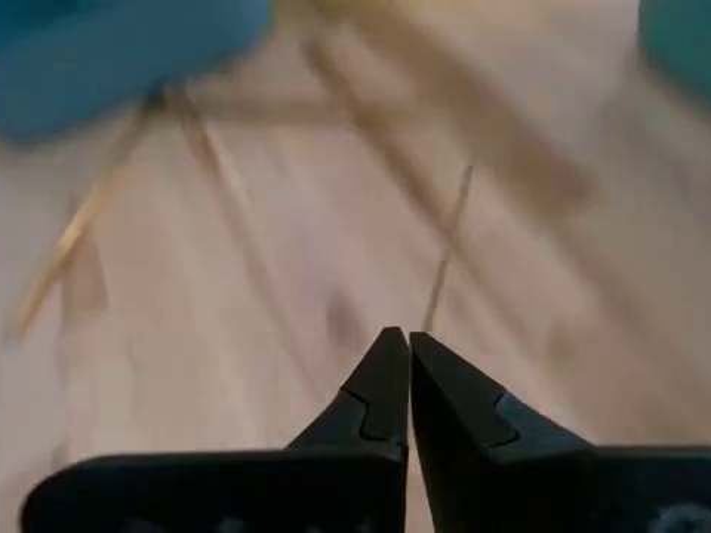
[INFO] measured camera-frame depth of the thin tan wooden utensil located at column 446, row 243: 0.253 m
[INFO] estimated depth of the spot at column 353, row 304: 0.249 m
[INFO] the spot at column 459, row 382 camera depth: 0.078 m
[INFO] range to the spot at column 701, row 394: 0.189 m
